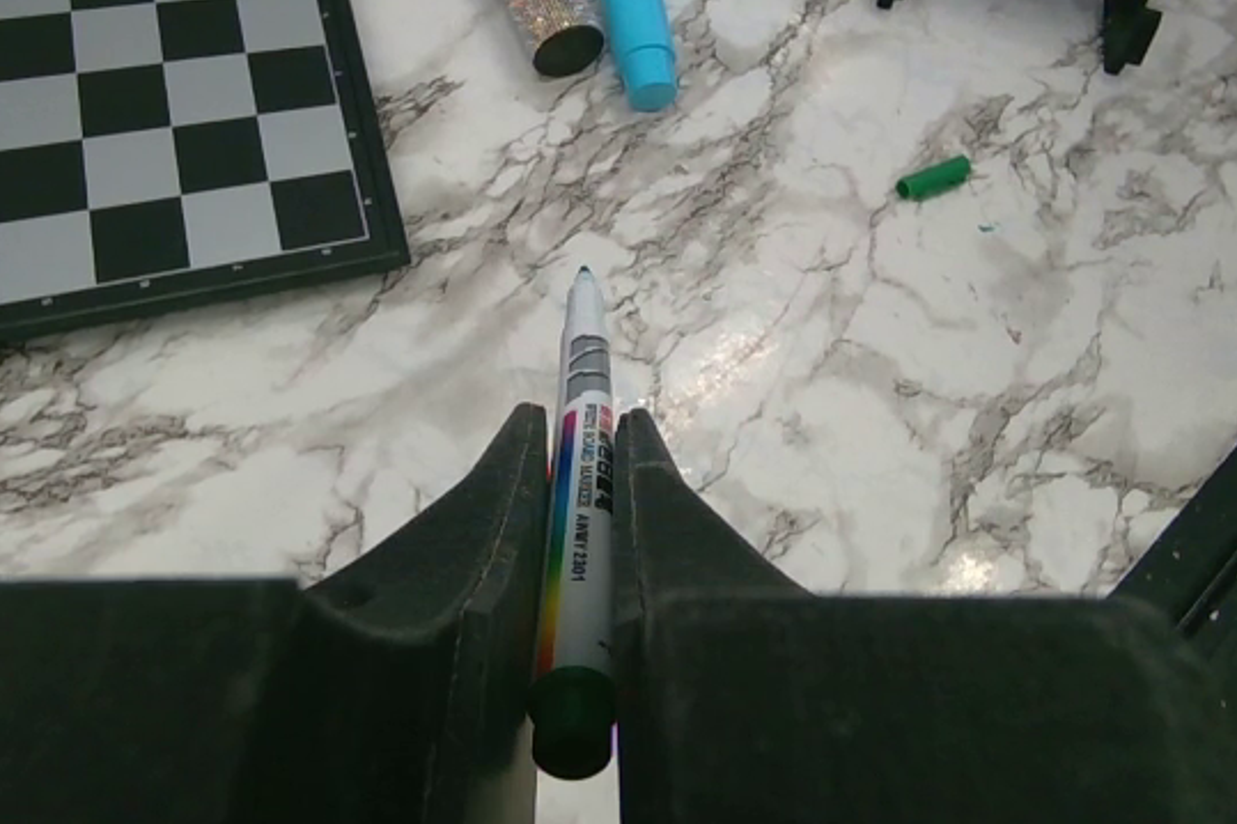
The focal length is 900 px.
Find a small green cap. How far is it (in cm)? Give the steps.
Position in the image: (570, 705)
Opposite edges: (571, 666), (571, 779)
Apparent size = 779 - 666 = 113 px
Actual size ≈ 1.1 cm
Depth = focal length · actual size / apparent size = 900 · 1.1 / 113 = 8.8 cm
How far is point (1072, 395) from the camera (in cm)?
43.1
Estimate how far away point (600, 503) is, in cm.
12.3
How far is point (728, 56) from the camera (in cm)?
48.6
